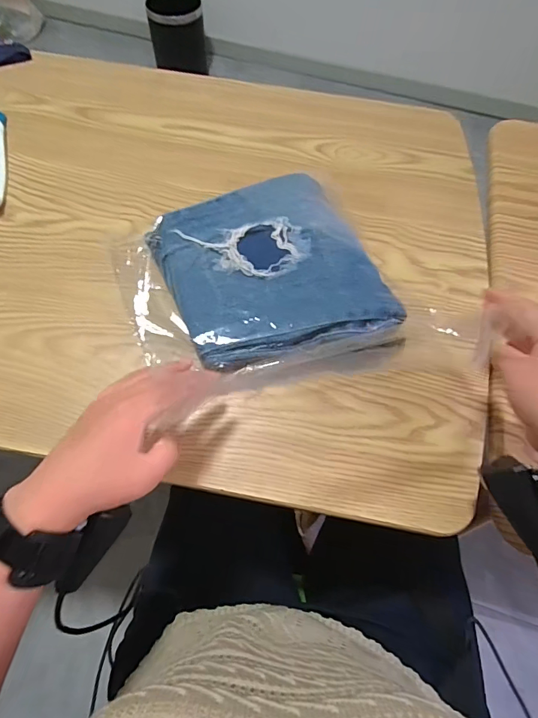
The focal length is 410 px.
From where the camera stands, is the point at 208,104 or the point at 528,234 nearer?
the point at 528,234

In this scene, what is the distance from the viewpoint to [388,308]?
1.281 ft

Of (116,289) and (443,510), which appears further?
(116,289)

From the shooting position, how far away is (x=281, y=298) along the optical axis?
387mm

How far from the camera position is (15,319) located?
1.422ft

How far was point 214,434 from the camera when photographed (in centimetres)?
39.4

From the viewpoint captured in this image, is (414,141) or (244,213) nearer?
(244,213)

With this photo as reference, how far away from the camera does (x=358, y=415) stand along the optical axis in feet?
1.307

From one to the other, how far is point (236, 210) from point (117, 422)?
0.263 meters

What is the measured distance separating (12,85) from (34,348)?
18.06 inches

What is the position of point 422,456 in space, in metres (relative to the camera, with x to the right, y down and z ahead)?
(0.142, 0.091, 0.386)

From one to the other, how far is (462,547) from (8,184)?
3.884ft

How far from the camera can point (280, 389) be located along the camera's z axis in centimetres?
41.0

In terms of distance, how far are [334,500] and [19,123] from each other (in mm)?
631

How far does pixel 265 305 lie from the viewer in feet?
1.261

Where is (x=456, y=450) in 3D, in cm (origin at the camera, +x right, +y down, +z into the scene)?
(17.6, 8.6, 38.9)

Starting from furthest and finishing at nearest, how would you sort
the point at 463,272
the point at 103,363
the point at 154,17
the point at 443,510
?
the point at 154,17
the point at 463,272
the point at 103,363
the point at 443,510

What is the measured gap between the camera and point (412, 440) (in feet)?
1.283

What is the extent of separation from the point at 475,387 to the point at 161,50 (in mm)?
2092

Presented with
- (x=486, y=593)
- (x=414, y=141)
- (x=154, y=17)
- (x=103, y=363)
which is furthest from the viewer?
(x=154, y=17)

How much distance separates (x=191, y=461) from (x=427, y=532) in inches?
8.50

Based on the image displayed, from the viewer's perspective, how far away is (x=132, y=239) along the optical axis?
48.2 cm

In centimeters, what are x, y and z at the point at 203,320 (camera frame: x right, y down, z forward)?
(-6.0, -3.5, 38.0)
